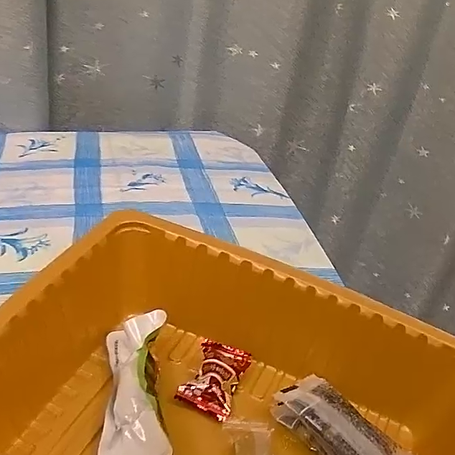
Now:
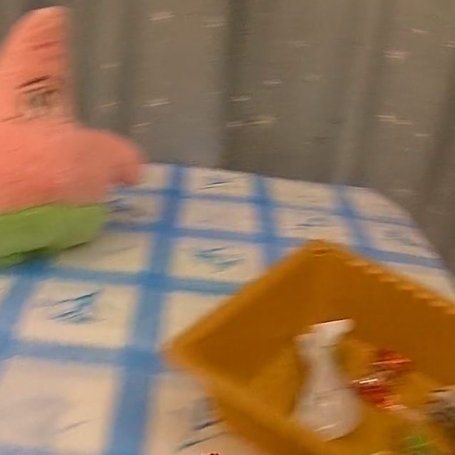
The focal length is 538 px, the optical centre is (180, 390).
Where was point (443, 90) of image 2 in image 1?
[299, 13]
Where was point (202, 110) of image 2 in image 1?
[16, 67]
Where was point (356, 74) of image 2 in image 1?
[195, 5]
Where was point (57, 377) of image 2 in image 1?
out of view
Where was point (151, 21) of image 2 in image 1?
out of view
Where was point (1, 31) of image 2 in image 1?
out of view
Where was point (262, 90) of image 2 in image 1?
[88, 35]
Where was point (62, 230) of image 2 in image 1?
out of view
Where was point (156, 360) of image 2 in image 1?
out of view
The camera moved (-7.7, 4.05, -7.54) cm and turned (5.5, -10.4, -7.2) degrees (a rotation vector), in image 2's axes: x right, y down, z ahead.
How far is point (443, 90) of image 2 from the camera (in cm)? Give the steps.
In image 1: (299, 13)
Lens distortion: too large to triangulate
Depth by eye ~ 63.3 cm
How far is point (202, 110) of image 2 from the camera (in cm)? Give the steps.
In image 1: (16, 67)
Lens distortion: too large to triangulate
Depth by eye ~ 66.7 cm
